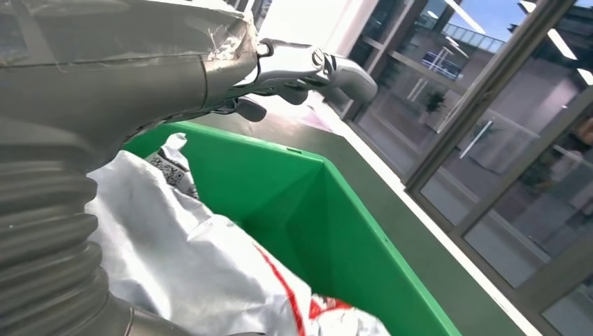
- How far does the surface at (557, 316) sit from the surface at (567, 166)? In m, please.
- 0.83 m
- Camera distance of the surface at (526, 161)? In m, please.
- 1.85 m
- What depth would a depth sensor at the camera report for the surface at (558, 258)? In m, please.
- 1.64 m
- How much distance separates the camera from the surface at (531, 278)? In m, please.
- 1.71 m
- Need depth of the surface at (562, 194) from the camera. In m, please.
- 1.71 m
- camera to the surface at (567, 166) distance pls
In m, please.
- 1.72 m
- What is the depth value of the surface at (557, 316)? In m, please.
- 1.61 m
